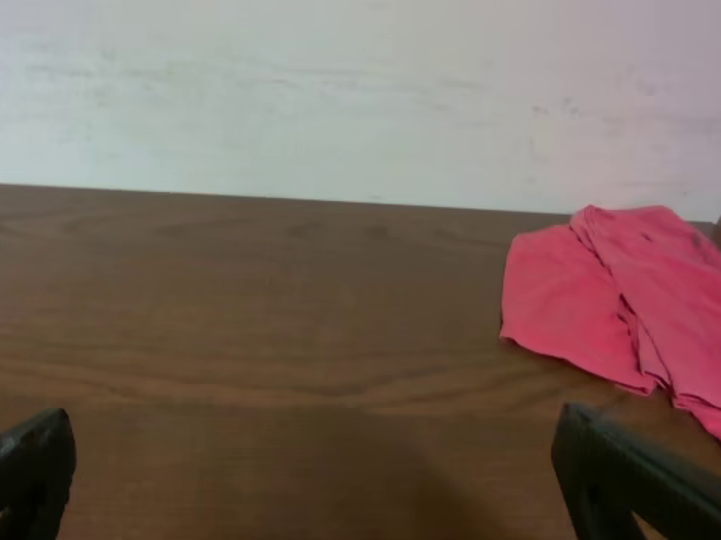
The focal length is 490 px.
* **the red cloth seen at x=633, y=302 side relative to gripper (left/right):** Right.
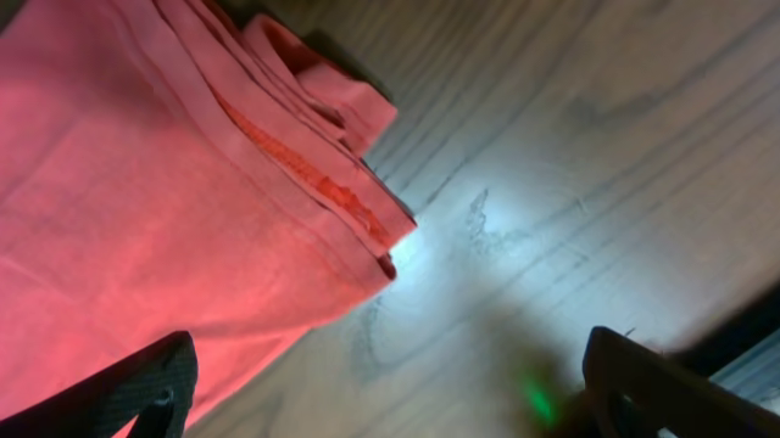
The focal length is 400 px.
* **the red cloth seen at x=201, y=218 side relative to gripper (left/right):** Left.
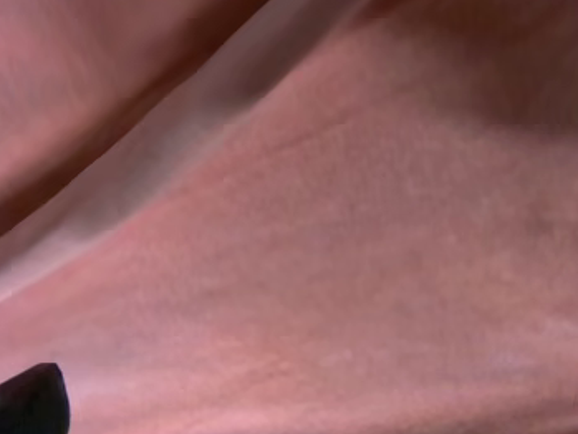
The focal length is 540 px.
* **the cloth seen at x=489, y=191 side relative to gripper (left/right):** Right.
